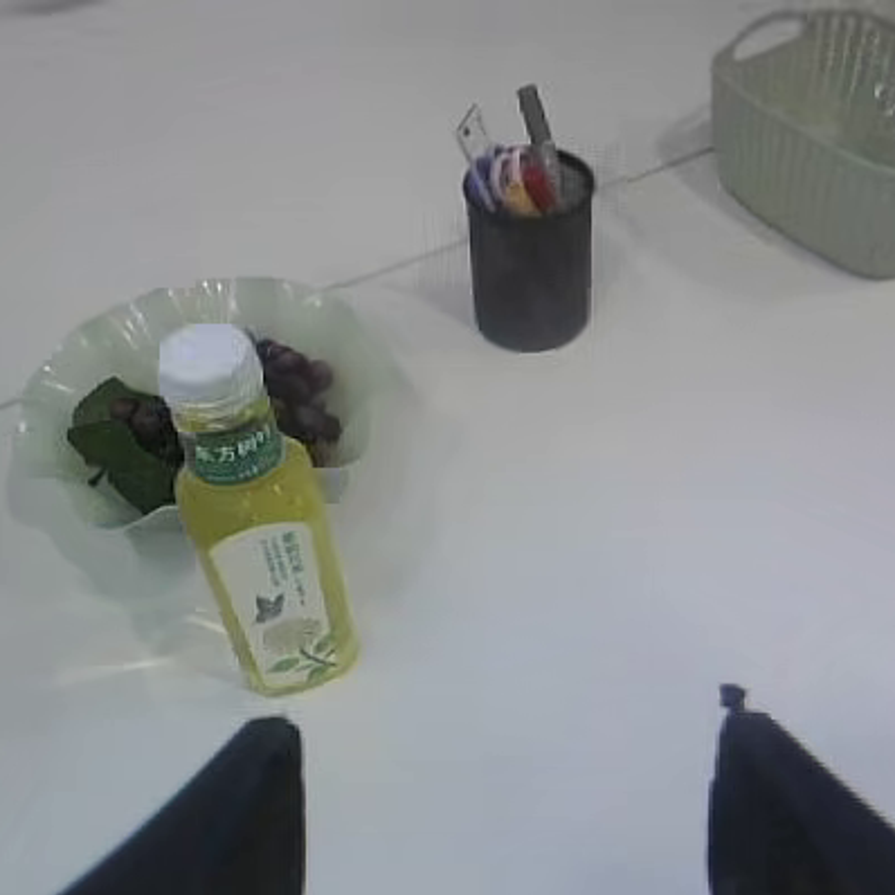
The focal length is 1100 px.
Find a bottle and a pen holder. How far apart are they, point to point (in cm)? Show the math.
Bottle: at (250, 500), depth ≈ 47.3 cm
Pen holder: at (531, 264), depth ≈ 69.3 cm
Gap across the image ≈ 19.7 cm
Depth gap = 69.3 − 47.3 = 22.0 cm
Distance = √(gap across the image² + depth gap²) = √(19.7² + 22.0²) = 29.5 cm
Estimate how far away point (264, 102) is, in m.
0.998
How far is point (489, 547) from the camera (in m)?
0.629
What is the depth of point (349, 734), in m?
0.551
